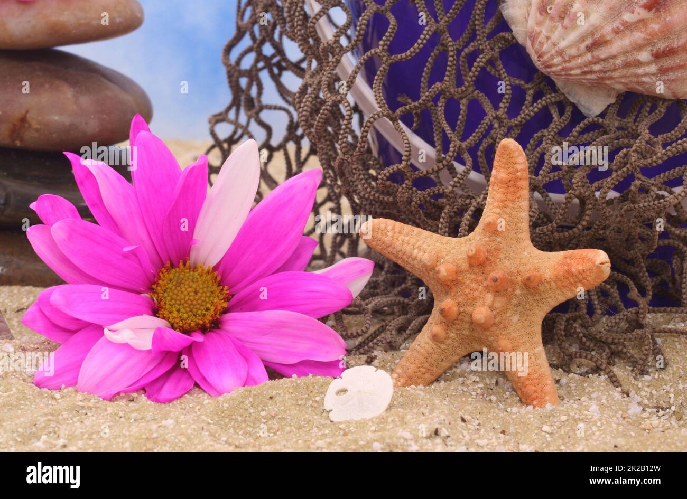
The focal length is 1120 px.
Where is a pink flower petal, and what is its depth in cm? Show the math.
Pixel: (155, 182)
Endpoints: (149, 132), (160, 254)
Apparent size = sqrt((160 - 149)^2 + (254 - 132)^2) = 122 px
Actual size: about 3.5 cm
Depth = focal length * actual size / apparent size = 1120 * 3.5 / 122 = 32.1 cm
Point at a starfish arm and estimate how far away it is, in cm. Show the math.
Pixel: (508, 192)
Endpoints: (505, 233), (512, 139)
Apparent size = sqrt((512 - 505)^2 + (233 - 139)^2) = 94 px
Actual size: about 2.5 cm
Depth = focal length * actual size / apparent size = 1120 * 2.5 / 94 = 29.8 cm
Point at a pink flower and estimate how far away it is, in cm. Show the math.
Pixel: (195, 293)
Endpoints: (38, 255), (363, 285)
Apparent size = sqrt((363 - 38)^2 + (285 - 255)^2) = 326 px
Actual size: about 9.0 cm
Depth = focal length * actual size / apparent size = 1120 * 9.0 / 326 = 30.9 cm
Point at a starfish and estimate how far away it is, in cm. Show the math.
Pixel: (488, 285)
Endpoints: (480, 348), (507, 139)
Apparent size = sqrt((507 - 480)^2 + (348 - 139)^2) = 211 px
Actual size: about 5.7 cm
Depth = focal length * actual size / apparent size = 1120 * 5.7 / 211 = 30.3 cm
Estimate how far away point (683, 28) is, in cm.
29.3
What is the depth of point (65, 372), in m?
0.299
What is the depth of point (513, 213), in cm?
30.1
